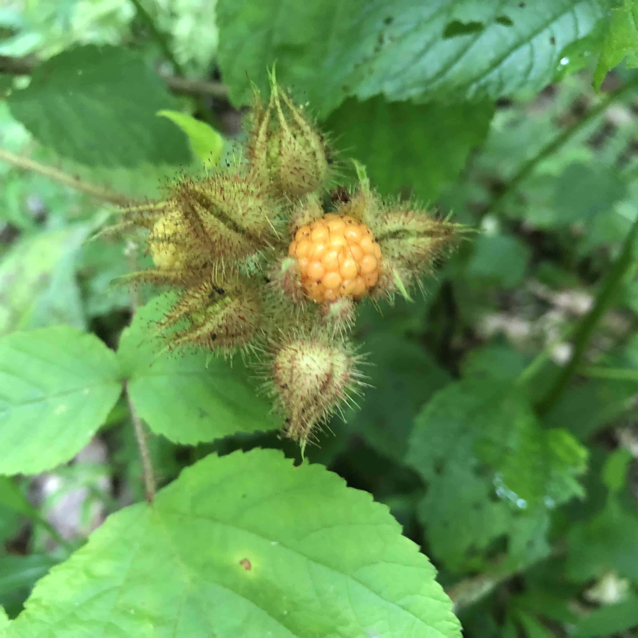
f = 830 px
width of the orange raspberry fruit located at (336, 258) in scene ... 11mm
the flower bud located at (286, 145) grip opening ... 10mm
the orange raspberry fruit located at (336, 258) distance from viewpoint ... 100mm
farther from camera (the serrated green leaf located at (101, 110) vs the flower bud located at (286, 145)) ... The serrated green leaf
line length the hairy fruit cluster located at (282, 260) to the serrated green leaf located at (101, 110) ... 63mm
